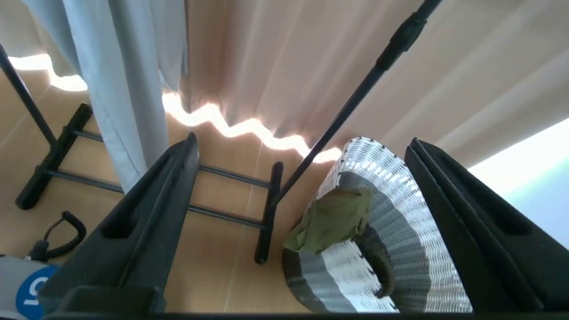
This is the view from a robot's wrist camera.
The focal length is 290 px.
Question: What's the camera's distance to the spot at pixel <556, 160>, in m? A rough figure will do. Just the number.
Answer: 0.87

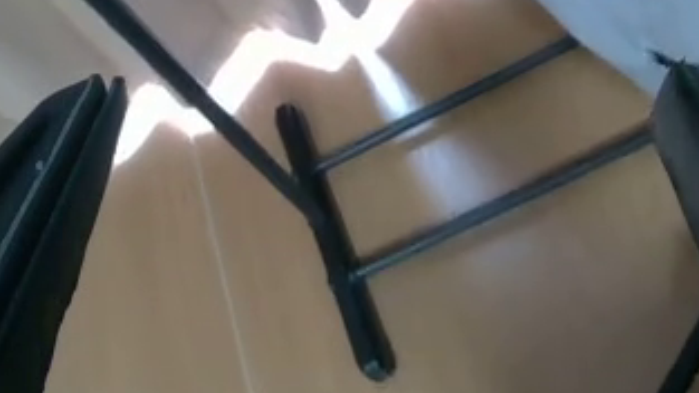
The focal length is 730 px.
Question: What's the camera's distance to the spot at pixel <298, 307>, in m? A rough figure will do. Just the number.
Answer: 0.89

